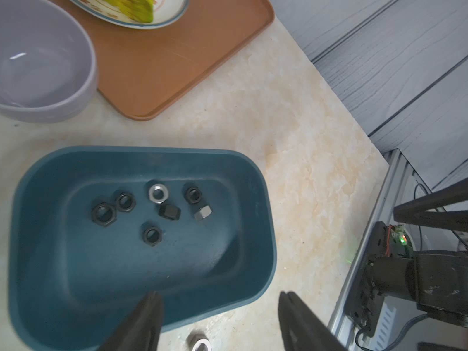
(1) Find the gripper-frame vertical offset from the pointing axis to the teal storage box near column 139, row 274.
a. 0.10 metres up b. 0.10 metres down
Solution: b. 0.10 metres down
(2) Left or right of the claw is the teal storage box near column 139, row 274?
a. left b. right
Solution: a. left
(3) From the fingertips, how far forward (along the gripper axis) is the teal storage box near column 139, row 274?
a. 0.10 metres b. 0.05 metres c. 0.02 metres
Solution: a. 0.10 metres
